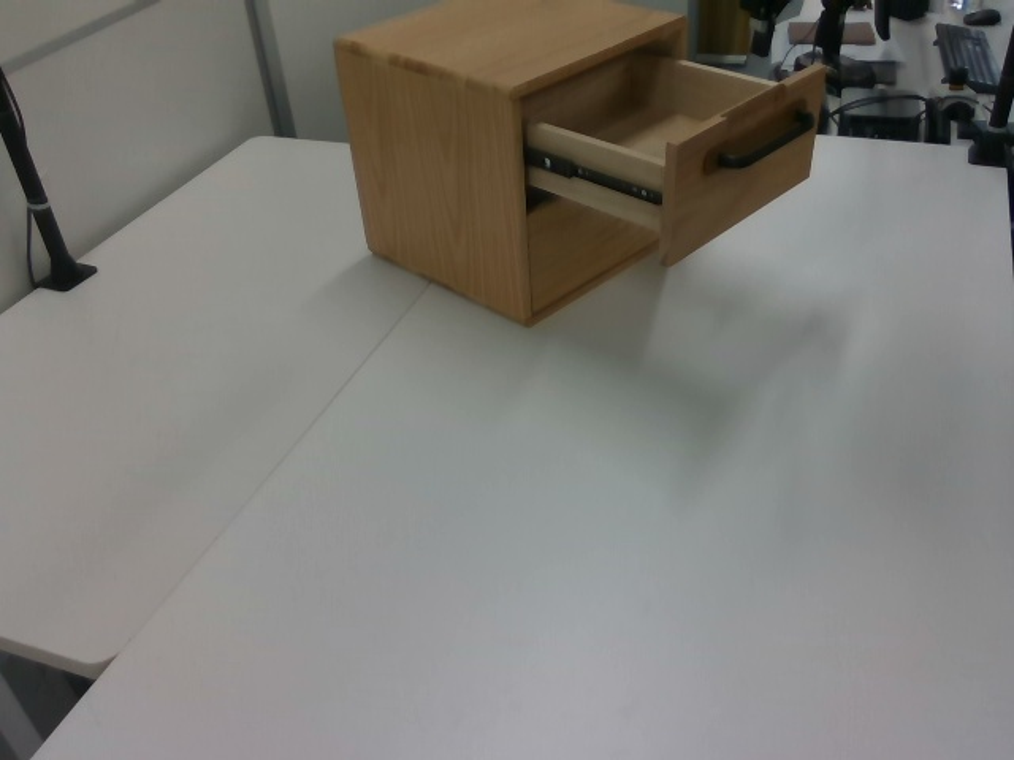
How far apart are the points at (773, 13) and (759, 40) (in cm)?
2.9
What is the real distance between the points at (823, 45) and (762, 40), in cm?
9.8
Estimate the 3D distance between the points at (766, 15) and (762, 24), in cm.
1.0
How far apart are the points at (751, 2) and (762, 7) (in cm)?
1.5
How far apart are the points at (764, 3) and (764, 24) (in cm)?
2.6
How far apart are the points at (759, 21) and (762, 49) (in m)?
0.03
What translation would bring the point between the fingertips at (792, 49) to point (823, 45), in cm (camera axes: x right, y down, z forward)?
3.8, -1.1, 1.7
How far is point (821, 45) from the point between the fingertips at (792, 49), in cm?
4.3
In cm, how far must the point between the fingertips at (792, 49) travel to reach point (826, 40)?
4.4
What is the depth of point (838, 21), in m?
1.03
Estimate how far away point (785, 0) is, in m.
0.98
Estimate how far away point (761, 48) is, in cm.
100.5
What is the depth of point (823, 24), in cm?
104.8
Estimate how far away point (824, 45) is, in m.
1.05
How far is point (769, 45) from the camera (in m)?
1.00
